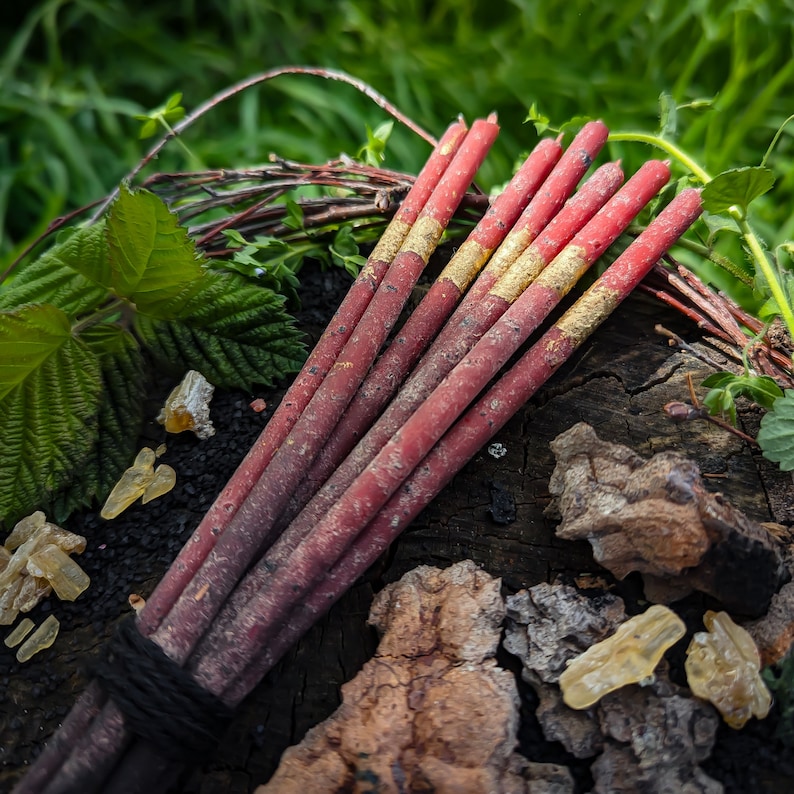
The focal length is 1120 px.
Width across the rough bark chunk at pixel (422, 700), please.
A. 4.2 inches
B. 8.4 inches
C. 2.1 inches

C.

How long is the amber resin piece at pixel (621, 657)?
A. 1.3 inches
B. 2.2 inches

A.

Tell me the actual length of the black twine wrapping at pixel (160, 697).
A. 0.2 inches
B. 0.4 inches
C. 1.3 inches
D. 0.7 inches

C.

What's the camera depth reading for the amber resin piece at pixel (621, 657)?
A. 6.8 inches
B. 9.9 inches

B.

